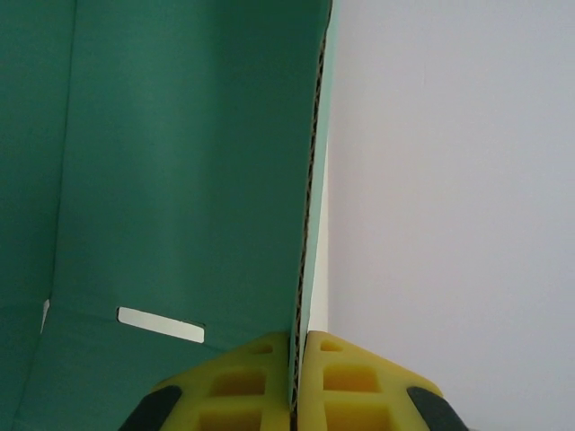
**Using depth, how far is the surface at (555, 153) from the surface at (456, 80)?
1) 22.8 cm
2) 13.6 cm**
2)

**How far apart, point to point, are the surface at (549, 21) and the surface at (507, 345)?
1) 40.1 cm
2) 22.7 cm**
1)

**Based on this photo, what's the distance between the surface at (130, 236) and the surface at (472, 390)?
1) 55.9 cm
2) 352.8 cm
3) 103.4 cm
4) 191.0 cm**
1)

